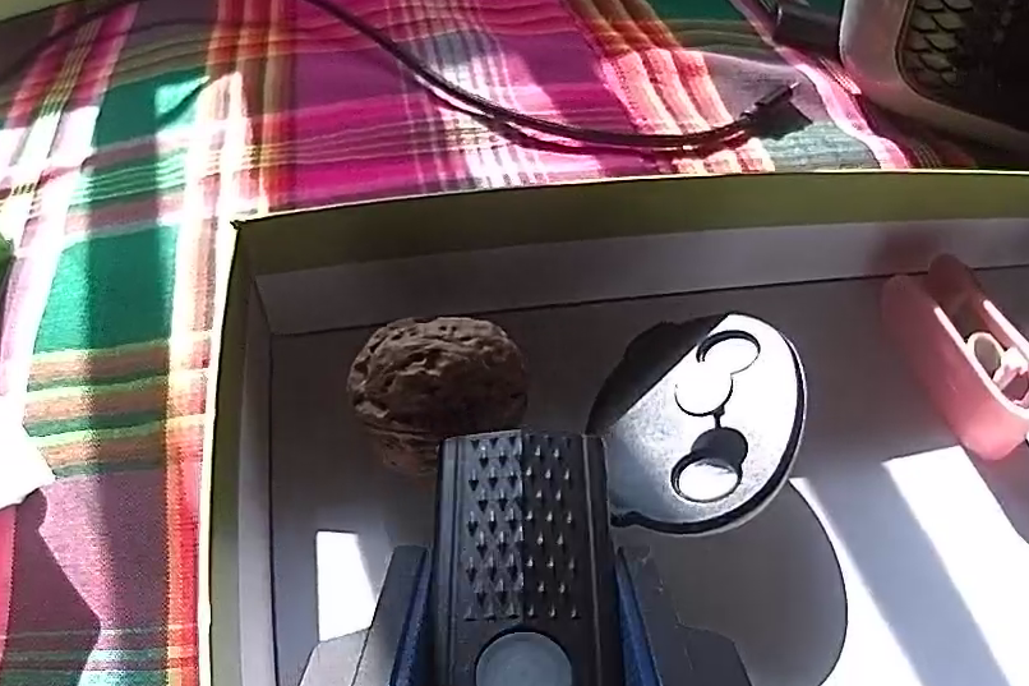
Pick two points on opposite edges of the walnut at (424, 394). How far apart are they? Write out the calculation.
True span ≈ 3.0 cm
Edge pixels: (369, 436), (507, 333)
Apparent span = √((507 - 369)² + (436 - 333)²) = 172 px
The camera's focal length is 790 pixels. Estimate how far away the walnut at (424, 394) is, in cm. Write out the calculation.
Distance = focal length · true span / apparent span = 790 · 3.0 / 172 = 13.8 cm
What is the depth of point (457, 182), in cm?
19.6
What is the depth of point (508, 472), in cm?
12.0
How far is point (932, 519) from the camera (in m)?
0.15
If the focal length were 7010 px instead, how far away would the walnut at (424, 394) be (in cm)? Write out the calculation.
Distance = focal length · true span / apparent span = 7010 · 3.0 / 172 = 122.3 cm
